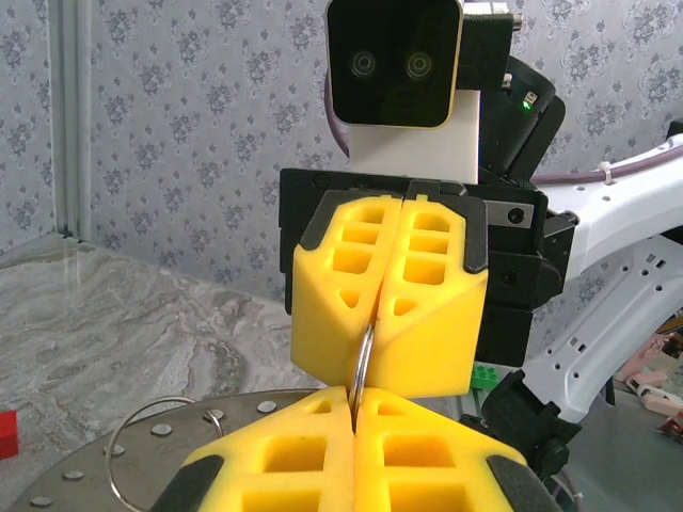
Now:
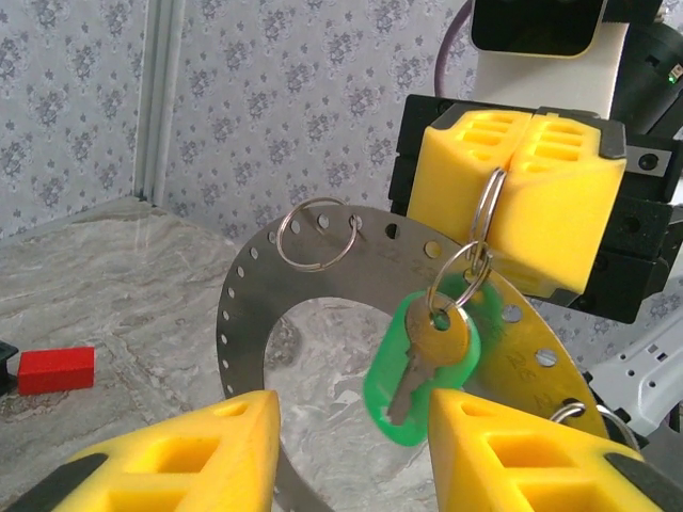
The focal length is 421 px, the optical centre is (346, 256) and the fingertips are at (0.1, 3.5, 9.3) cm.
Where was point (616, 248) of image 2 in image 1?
[500, 300]
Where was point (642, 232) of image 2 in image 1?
[519, 283]
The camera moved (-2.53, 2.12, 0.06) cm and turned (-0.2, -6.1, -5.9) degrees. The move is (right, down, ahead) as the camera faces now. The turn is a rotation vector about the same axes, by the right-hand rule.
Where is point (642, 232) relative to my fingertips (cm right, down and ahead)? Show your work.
In image 1: (519, 283)
Lens distortion: small
With the camera's turn undone = (519, 283) rotated by (0.2, 6.1, 5.9) degrees = (570, 304)
Parallax in x = 570 - 642 = -72 px
Pixels from centre = 570 - 346 = 224 px
Depth = (focal length * move right - pixels from centre * move ahead) / parallax = (421 * (-2.53) - 224 * 0.06) / (-72) = (-1065.13 - 13.44) / (-72) = -1078.57 / (-72) = 15.0 cm
Right of the camera ≈ 10.7 cm
Down from the camera ≈ -0.9 cm
Offset = (right, down, depth) - fingertips = (10.7, -0.9, 15.0) - (0.1, 3.5, 9.3) = (10.6, -4.4, 5.7) cm
If I closed now, would that point be between the fingertips? no
